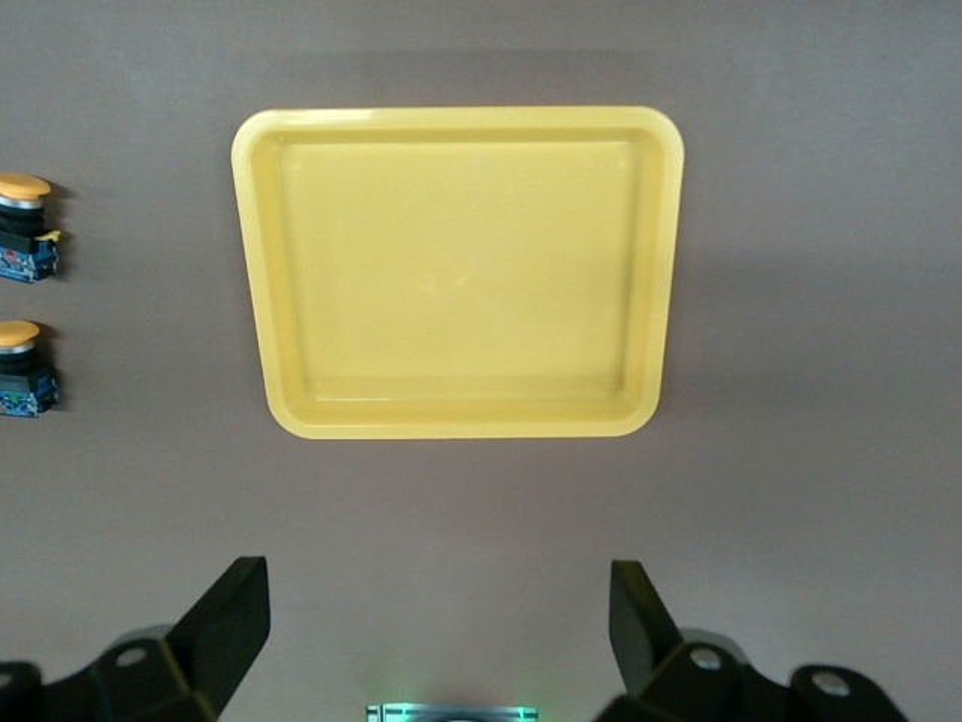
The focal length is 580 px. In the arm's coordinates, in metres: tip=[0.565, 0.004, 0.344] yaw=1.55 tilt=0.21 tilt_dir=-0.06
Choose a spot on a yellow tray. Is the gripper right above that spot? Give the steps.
Yellow tray: at (459, 429)
Spot straight below the gripper: (470, 302)
Error right in the image ≈ -0.012 m
Error up in the image ≈ -0.107 m
Image right, in the arm's axes = (cos(yaw), sin(yaw)) = (cos(1.55), sin(1.55)) = (0.021, 1.000)
Image up, in the arm's axes = (-sin(yaw), cos(yaw)) = (-1.000, 0.021)
Move = error right * image right + error up * image up = -0.012 * (0.021, 1.000) + (-0.107) * (-1.000, 0.021) = (0.107, -0.014) m
Goal = tip + move = (0.565, 0.004) + (0.107, -0.014) = (0.672, -0.010) m
Length of the move = sqrt(0.107^2 + (-0.014)^2) = 0.108 m
Lined up (within 0.02 m)? 0.108 >= 0.02, so no
